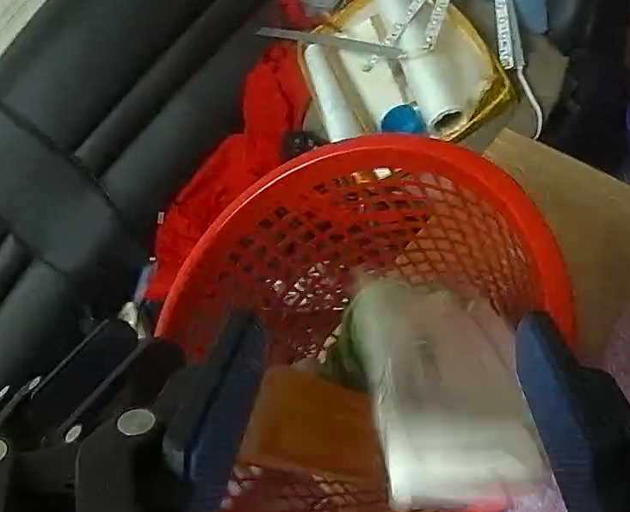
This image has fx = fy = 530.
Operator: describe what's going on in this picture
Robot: a gripper with dark blue fingertips is over a red mesh plastic basket, with a blurry whitish object between its fingers. there's a brownish-orange item in the basket too. around it are a black padded seat, some red fabric, a piece of brown board and a yellow-edged container holding white rolls and other bits.
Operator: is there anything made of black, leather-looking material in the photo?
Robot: yes, there's a black padded surface with seams on the left that looks like a seat or sofa.
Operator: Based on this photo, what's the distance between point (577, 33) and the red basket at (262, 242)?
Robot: 62.7 centimetres
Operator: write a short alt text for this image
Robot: a robot-style gripper with a blurry pale object between its fingers, above a red plastic basket in a cluttered spot.
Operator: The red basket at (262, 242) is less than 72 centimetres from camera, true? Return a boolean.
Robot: true
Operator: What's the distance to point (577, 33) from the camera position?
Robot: 65.5 centimetres
